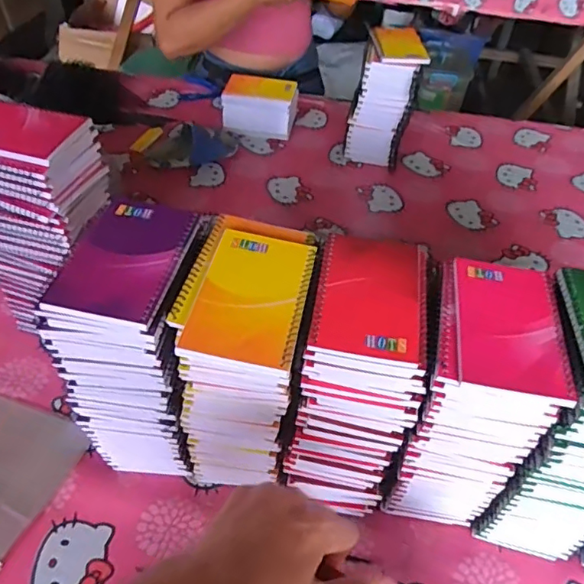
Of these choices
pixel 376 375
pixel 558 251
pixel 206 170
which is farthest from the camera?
pixel 206 170

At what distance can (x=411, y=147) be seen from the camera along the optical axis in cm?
110.3

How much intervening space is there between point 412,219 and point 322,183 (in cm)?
18.1

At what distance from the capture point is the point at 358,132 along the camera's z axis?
1014 mm

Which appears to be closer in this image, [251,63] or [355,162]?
[355,162]

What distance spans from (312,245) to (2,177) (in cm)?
30.6

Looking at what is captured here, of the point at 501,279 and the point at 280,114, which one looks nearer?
the point at 501,279

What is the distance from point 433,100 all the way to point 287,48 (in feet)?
4.129

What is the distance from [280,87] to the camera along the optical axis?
1.071m

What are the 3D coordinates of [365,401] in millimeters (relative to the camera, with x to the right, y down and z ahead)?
(58, 88, 434)

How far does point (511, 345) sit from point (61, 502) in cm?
47.2

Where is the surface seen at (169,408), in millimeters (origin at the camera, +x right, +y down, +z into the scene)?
(-108, 102, 477)

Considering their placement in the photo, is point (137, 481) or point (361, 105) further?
point (361, 105)

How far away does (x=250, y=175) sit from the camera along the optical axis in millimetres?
1007

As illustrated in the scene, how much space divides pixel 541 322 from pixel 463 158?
2.424 ft

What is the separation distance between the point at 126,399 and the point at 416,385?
9.63 inches

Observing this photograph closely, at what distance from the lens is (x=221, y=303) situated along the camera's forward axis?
1.342 ft

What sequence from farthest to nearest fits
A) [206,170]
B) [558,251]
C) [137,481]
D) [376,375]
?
[206,170] → [558,251] → [137,481] → [376,375]

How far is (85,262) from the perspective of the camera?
1.372 feet

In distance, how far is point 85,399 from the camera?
18.66 inches

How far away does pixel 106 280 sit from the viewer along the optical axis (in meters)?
0.414

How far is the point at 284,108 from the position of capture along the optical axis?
1.086 metres

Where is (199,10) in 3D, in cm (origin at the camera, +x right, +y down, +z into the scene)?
(-18.1, -55.2, 106.4)
